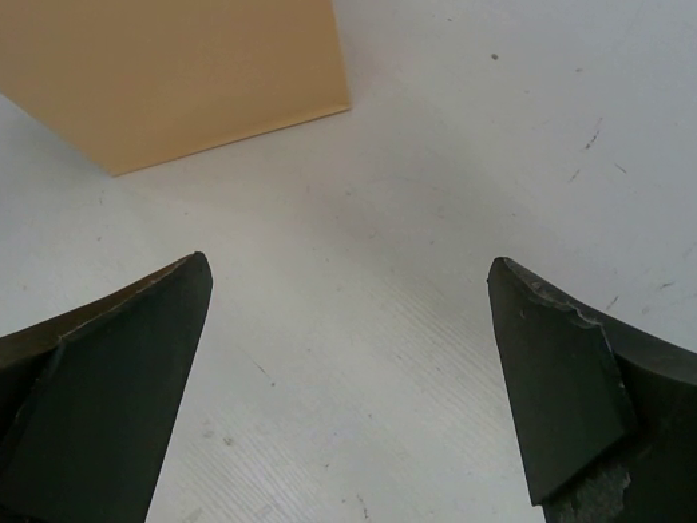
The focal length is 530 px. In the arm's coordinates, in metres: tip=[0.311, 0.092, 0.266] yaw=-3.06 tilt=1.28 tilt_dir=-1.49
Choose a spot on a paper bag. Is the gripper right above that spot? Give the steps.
Paper bag: at (154, 19)
Going straight down, the gripper lands at: (368, 364)
Error right in the picture ≈ -0.119 m
Error up in the picture ≈ 0.170 m
Picture right, in the arm's axes = (cos(yaw), sin(yaw)) = (cos(-3.06), sin(-3.06)) = (-0.997, -0.082)
Picture up, in the arm's axes = (-sin(yaw), cos(yaw)) = (0.082, -0.997)
Move = error right × picture right + error up × picture up = -0.119 × (-0.997, -0.082) + 0.170 × (0.082, -0.997) = (0.133, -0.160) m
New position = tip + move = (0.311, 0.092) + (0.133, -0.160) = (0.444, -0.068) m
Distance to move = √(0.133² + (-0.160)²) = 0.208 m
Lined up (within 0.02 m)? 0.208 ≥ 0.02, so no
